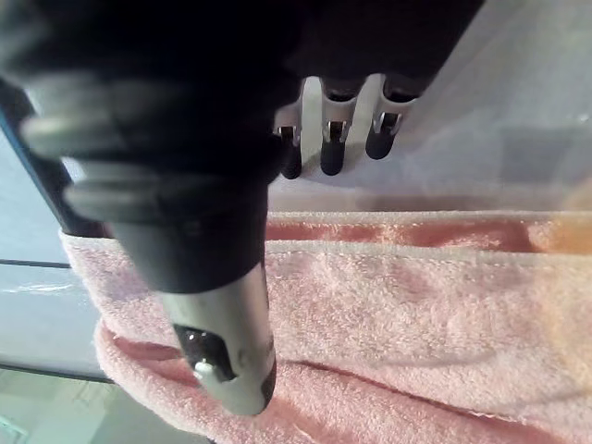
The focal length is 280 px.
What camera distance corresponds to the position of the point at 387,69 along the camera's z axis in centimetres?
7.3

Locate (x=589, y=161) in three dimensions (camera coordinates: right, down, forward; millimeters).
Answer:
(149, -35, 135)

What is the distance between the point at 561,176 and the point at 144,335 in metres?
0.265

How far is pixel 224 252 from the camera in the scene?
2.21 inches

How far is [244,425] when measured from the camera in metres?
0.181

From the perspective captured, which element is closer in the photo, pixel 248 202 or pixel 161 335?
pixel 248 202

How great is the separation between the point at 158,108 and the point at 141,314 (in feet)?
0.583

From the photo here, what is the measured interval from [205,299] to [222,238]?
0.051 feet

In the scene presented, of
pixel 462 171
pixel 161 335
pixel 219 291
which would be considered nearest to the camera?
pixel 219 291

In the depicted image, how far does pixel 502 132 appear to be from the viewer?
135mm

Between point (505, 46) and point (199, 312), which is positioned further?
point (505, 46)

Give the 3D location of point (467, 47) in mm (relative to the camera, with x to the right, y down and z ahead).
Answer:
(75, -78, 116)

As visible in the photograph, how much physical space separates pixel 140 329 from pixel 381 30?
210 mm

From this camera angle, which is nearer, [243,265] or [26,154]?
[243,265]

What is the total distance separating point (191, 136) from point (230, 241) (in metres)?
0.021

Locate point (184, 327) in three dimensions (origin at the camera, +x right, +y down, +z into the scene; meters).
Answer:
(-0.025, 0.023, 0.066)

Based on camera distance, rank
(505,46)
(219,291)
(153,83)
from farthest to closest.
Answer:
1. (505,46)
2. (219,291)
3. (153,83)

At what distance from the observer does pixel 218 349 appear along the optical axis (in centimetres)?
6.9

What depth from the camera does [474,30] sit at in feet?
0.368

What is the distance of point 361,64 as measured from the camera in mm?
68

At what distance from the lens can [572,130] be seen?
13.0cm

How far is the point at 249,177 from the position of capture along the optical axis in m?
0.051
